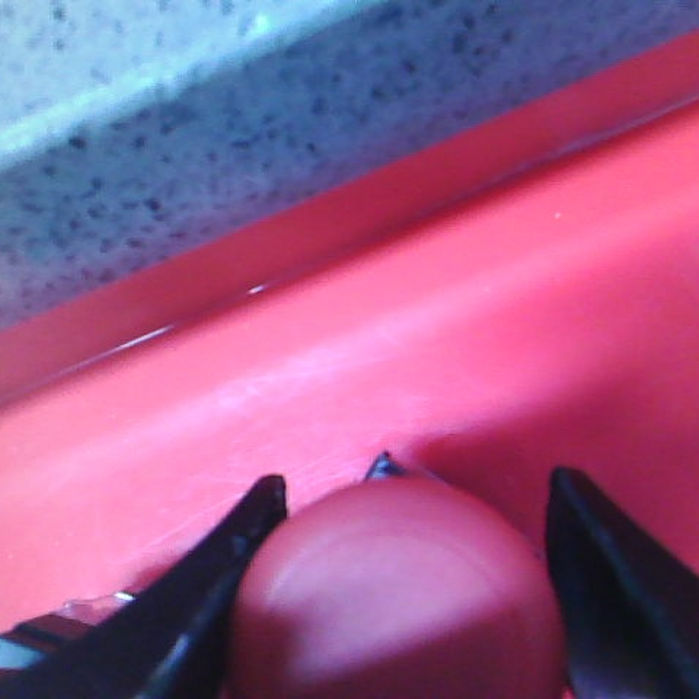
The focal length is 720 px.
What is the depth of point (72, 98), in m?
0.081
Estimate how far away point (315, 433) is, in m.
0.164
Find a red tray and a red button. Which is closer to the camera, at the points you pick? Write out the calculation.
Red tray: at (348, 350), depth ≈ 16.6 cm
Red button: at (391, 596), depth ≈ 7.5 cm
Comparison: 7.5 < 16.6
Answer: red button
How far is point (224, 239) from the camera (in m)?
0.122
